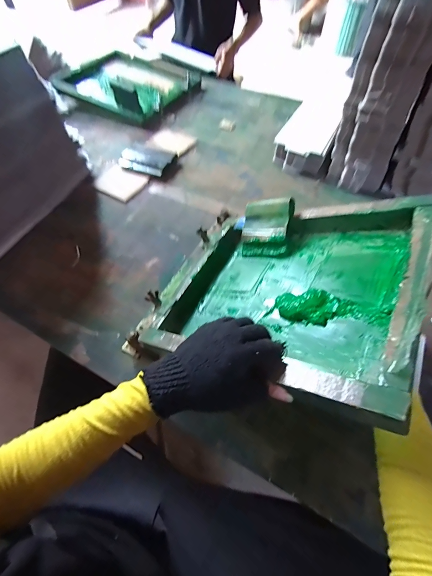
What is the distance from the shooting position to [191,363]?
0.32m

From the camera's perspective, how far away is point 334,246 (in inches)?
19.69

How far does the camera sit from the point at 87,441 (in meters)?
0.31

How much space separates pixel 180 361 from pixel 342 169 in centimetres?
73.9

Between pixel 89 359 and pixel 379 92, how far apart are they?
0.84 meters

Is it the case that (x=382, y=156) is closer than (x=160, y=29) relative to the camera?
Yes

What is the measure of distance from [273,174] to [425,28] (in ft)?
1.34

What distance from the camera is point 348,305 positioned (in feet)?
1.32

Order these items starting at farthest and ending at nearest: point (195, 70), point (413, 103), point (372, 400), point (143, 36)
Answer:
point (143, 36), point (195, 70), point (413, 103), point (372, 400)

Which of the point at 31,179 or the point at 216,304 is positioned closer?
the point at 216,304

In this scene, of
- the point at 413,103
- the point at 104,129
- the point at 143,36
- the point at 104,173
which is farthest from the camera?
the point at 143,36

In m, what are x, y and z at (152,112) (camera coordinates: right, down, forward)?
(-0.231, -0.637, 1.028)

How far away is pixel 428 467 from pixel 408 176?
70.1cm

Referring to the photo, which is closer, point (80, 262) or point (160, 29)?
point (80, 262)

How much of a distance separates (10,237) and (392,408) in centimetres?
86.3

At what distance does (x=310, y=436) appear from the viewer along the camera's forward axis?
0.43 metres

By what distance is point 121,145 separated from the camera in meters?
0.97

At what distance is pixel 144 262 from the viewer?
684 mm

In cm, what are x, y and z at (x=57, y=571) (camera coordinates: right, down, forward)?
(-14.2, 25.5, 25.5)

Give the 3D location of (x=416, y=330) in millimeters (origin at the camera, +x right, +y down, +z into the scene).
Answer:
(208, 44, 294)

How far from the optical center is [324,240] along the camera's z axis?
521 millimetres

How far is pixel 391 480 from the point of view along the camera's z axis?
0.31 metres

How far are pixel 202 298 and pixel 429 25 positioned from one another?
655mm
